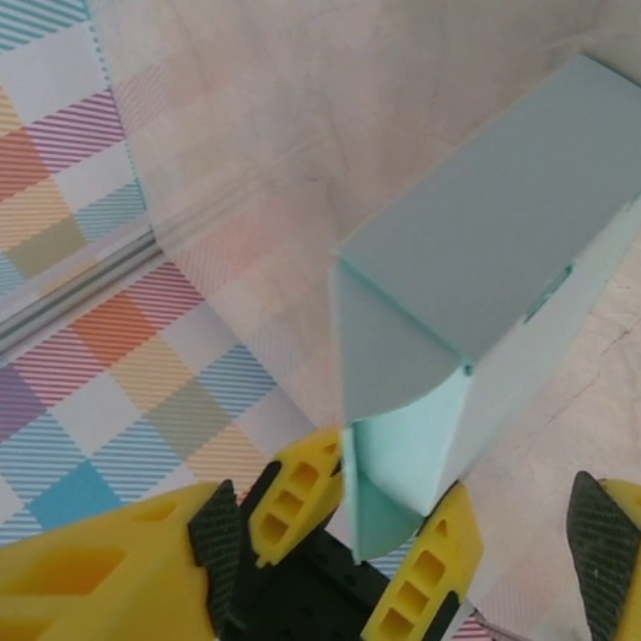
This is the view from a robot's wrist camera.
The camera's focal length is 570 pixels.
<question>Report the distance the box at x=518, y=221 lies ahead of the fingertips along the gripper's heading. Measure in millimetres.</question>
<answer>59 millimetres</answer>
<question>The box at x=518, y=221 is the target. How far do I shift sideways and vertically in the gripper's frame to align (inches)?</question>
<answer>right by 1.1 inches, up by 1.2 inches</answer>
